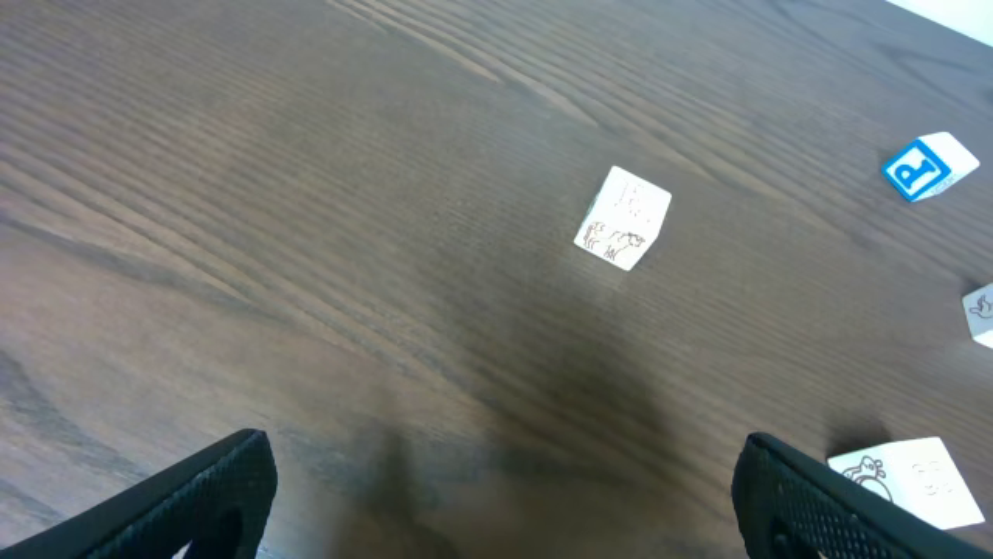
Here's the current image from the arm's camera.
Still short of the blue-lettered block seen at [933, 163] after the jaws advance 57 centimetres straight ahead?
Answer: No
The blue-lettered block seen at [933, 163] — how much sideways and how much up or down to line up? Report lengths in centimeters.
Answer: 26.1 right; 0.3 up
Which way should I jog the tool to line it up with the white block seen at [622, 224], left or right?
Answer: right
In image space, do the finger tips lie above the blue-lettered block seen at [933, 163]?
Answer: No
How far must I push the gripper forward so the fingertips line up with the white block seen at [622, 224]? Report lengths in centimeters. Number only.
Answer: 13.5
